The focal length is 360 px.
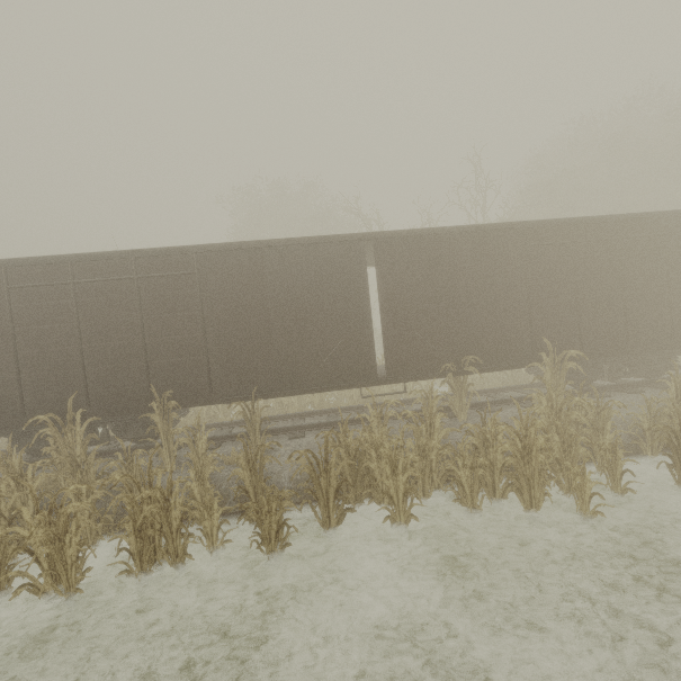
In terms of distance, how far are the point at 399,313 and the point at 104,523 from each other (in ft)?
23.3

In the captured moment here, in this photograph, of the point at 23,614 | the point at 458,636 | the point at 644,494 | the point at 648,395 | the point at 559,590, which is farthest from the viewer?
the point at 648,395

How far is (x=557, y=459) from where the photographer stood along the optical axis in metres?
6.38

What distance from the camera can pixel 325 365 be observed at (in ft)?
28.1

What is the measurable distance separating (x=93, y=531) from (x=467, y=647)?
6.05m

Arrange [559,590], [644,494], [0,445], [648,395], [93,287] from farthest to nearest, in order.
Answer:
[0,445] > [648,395] > [93,287] > [644,494] > [559,590]

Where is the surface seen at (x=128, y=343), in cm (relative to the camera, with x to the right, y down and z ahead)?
(-476, 8, 815)

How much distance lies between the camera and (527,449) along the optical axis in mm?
5827

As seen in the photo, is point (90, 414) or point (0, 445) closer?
point (90, 414)

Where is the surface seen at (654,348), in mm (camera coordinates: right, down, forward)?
(8334, 212, 9472)

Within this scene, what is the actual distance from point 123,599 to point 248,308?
5.61 meters

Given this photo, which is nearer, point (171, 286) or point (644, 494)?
point (644, 494)

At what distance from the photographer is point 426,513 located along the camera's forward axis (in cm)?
665

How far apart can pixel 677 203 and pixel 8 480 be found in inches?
1275

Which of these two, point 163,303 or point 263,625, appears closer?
point 263,625

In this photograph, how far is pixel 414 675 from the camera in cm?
364

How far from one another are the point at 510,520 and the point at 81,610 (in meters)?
6.73

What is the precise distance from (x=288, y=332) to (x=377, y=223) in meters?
14.3

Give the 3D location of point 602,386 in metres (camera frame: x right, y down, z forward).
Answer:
(7.42, 1.31, 10.10)

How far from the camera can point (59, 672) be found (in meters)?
4.16

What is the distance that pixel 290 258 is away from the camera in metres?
8.47

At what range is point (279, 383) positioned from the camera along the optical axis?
8466 millimetres

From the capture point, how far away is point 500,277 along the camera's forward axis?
9.02m
